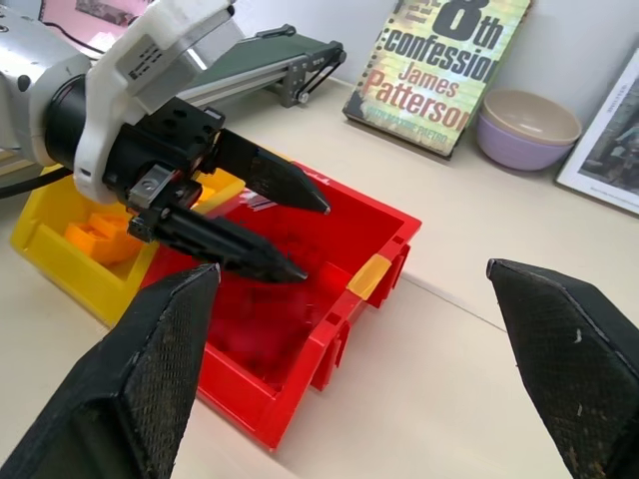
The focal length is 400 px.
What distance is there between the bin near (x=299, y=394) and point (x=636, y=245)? around 48.2 cm
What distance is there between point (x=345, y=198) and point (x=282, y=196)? around 8.3 cm
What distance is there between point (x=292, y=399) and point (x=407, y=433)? around 9.4 cm
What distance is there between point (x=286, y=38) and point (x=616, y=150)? around 50.6 cm
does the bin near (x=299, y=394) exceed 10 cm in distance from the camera yep
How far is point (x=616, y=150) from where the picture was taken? around 51.0 cm
